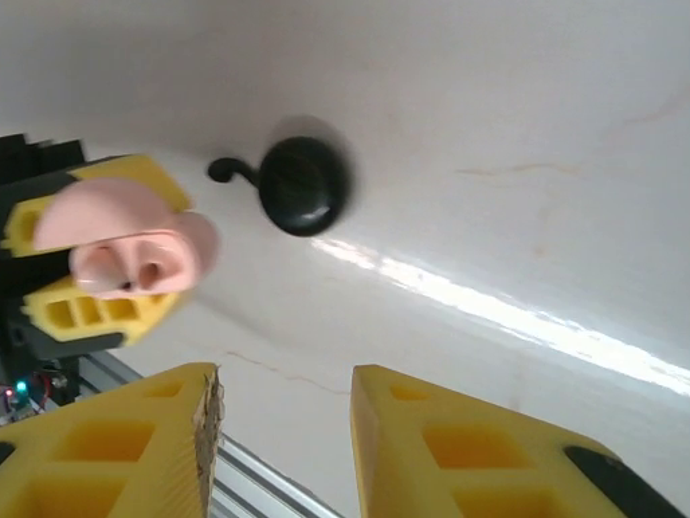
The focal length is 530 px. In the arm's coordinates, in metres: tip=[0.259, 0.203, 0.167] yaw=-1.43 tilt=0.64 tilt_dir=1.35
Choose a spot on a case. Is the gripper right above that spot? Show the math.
Case: at (125, 239)
Where the gripper would land: (500, 206)
Error right in the picture ≈ -0.077 m
Error up in the picture ≈ 0.006 m (as if seen from straight overhead; perspective puts the point's pixel below the landing spot)
Picture right, in the arm's axes = (cos(yaw), sin(yaw)) = (cos(-1.43), sin(-1.43)) = (0.140, -0.990)
Picture up, in the arm's axes = (-sin(yaw), cos(yaw)) = (0.990, 0.140)
Move = error right × picture right + error up × picture up = -0.077 × (0.140, -0.990) + 0.006 × (0.990, 0.140) = (-0.005, 0.077) m
Target = tip + move = (0.259, 0.203) + (-0.005, 0.077) = (0.254, 0.280) m
Length of the move = √((-0.005)² + 0.077²) = 0.077 m
Lined up (within 0.02 m)? 0.077 ≥ 0.02, so no
